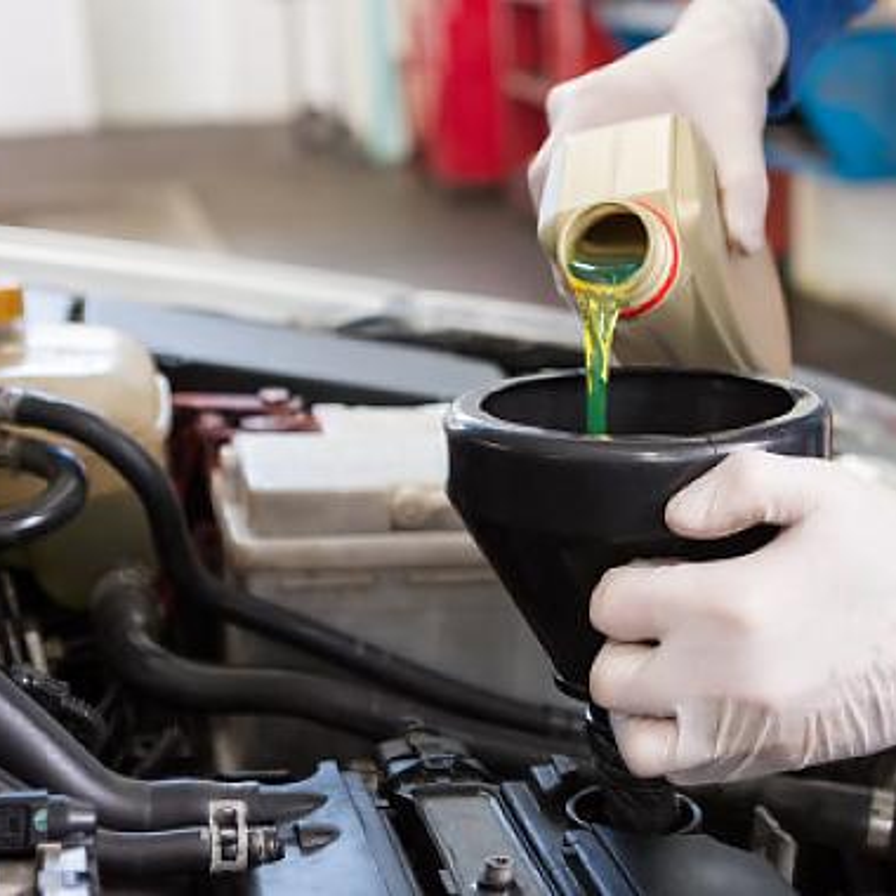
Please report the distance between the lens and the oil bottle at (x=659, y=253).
about 1070 mm

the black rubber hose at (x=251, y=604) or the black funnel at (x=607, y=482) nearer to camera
the black funnel

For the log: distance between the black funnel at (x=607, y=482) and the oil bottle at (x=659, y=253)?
about 175 mm

